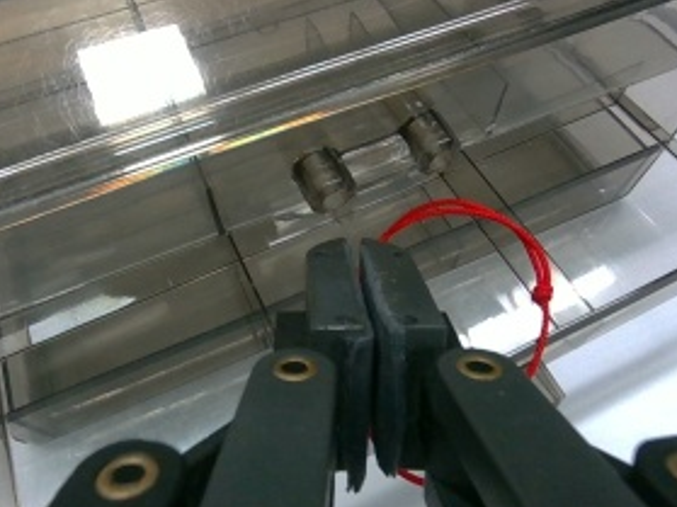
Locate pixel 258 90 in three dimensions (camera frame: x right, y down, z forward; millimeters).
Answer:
(-16, -32, 101)

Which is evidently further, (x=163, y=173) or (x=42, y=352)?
(x=42, y=352)

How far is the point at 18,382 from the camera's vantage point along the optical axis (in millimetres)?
150

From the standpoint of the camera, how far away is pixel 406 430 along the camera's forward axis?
0.081m

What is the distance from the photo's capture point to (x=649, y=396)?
18.1 cm

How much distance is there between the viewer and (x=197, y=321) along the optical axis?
0.182 m

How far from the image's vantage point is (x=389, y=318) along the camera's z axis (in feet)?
0.263

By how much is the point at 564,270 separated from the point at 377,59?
13.2cm

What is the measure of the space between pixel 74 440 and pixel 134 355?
0.107 feet

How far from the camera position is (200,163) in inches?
3.88

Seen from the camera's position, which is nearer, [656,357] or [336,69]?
[336,69]

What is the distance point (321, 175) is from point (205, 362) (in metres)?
0.098

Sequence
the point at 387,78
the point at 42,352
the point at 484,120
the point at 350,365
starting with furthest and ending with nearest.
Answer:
the point at 42,352, the point at 484,120, the point at 387,78, the point at 350,365

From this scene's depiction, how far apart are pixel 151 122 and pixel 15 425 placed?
10.2 cm

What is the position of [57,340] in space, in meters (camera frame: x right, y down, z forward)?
(-0.097, 0.030, 0.175)

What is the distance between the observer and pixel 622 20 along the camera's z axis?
4.74 inches

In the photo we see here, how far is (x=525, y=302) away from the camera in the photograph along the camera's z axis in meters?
0.196

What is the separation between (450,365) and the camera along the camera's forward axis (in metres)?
0.071

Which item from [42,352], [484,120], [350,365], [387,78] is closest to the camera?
[350,365]

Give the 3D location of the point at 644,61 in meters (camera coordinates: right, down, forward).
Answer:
(0.080, -0.050, 0.140)

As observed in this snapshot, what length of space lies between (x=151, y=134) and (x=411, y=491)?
130mm

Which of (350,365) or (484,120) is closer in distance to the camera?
(350,365)

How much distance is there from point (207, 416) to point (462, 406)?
12.8 cm
